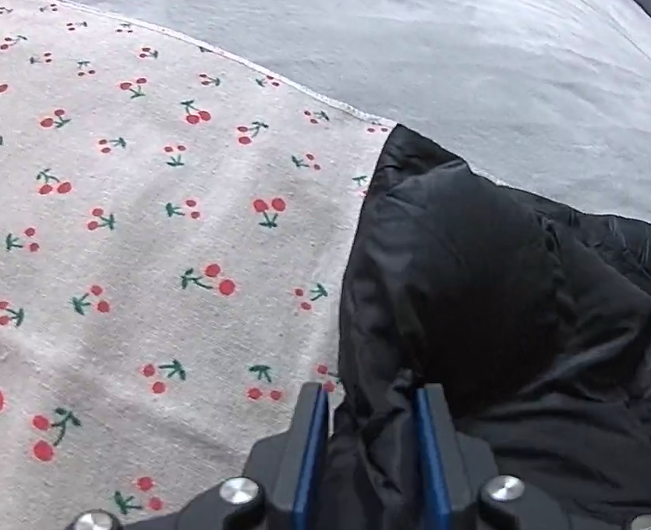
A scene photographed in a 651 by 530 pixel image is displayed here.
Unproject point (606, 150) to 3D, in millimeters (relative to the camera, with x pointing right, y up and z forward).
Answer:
(212, 91, 314)

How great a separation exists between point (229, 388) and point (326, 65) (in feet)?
0.62

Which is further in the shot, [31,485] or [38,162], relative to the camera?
[38,162]

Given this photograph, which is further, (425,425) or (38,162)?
(38,162)

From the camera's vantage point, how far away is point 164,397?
0.12 meters

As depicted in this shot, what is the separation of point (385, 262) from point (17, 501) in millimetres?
126

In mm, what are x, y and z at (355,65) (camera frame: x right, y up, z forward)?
(15, 114, 257)

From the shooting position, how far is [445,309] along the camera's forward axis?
14.0 cm

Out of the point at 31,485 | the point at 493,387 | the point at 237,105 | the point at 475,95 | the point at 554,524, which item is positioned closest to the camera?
the point at 554,524

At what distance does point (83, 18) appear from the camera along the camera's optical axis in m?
0.22

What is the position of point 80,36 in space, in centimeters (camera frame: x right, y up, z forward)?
(-13.0, 11.9, 20.7)

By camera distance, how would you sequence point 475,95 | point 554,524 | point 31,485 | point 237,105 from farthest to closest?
point 475,95 → point 237,105 → point 31,485 → point 554,524

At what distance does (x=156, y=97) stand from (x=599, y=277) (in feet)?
0.67

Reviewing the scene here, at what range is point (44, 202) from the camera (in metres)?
0.14

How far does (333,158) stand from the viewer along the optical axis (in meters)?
0.20

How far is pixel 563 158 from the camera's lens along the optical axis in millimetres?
276

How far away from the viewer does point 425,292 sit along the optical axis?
13.8cm

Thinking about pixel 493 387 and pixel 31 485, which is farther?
pixel 493 387

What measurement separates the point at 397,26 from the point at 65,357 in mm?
300

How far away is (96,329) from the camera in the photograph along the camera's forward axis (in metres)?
0.13

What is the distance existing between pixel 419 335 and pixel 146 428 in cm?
8.0

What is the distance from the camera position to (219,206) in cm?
16.8

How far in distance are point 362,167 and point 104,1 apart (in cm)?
19.1
